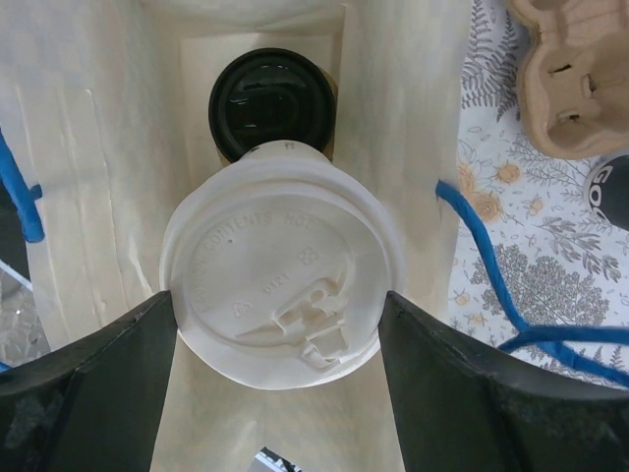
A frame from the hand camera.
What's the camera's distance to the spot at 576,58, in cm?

The camera is 39.0 cm from the spot at 576,58.

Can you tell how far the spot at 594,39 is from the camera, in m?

Roughly 0.356 m.

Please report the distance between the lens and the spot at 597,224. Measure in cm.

It's roughly 45.0 cm from the lens.

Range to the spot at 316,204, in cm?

Maybe 13.2 cm.

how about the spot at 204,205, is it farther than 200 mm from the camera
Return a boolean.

false

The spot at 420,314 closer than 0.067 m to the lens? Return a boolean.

false

